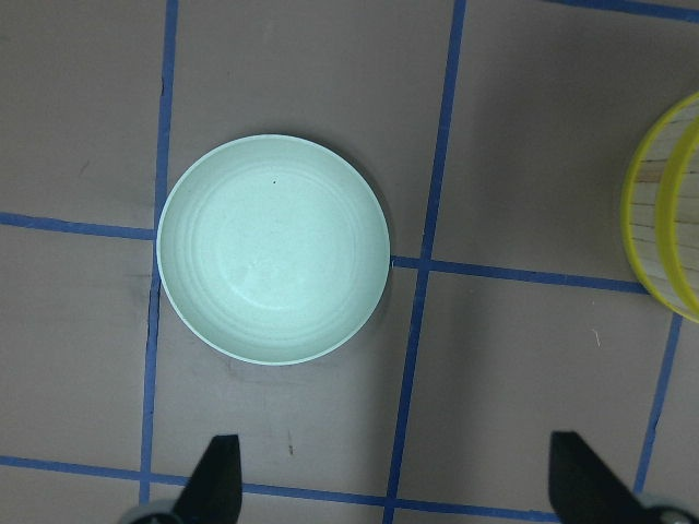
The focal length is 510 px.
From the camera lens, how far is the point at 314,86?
17.36 inches

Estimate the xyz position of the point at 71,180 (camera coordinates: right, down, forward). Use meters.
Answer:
(-0.254, -0.072, 0.453)

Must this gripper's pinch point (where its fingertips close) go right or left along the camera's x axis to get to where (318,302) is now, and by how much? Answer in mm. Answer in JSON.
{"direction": "left", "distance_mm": 45}

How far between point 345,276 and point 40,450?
346mm

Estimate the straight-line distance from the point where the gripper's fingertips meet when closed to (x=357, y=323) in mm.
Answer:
289

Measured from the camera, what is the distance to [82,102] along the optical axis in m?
0.443

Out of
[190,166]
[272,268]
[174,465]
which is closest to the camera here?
[190,166]

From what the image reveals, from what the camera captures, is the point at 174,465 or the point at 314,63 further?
the point at 174,465

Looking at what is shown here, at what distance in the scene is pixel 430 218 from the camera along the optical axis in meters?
0.459

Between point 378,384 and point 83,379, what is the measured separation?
0.924 feet

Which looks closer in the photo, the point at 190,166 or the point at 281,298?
the point at 190,166

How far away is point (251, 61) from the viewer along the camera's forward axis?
0.438 meters

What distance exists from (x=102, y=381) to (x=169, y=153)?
0.745ft

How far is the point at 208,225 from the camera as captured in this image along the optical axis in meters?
0.455

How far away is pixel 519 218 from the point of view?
0.459 metres

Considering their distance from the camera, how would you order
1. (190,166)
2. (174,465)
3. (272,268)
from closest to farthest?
(190,166)
(272,268)
(174,465)

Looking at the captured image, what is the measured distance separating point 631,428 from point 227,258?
42.1 centimetres

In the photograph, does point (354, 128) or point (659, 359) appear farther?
point (659, 359)

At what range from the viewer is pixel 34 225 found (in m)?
0.459

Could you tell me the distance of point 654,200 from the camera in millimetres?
408

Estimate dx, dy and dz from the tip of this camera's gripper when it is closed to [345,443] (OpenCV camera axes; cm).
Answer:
(-2.0, 12.0, 33.2)

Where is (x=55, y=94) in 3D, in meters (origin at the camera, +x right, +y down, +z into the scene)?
(-0.262, -0.146, 0.442)

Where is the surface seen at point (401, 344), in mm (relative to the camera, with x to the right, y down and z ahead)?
(45, 79, 477)

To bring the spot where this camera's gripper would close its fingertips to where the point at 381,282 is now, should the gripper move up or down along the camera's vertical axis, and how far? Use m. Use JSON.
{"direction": "up", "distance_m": 0.040}

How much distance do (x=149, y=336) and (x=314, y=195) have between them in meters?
0.205

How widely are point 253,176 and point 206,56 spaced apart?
0.110 m

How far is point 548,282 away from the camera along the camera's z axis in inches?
18.41
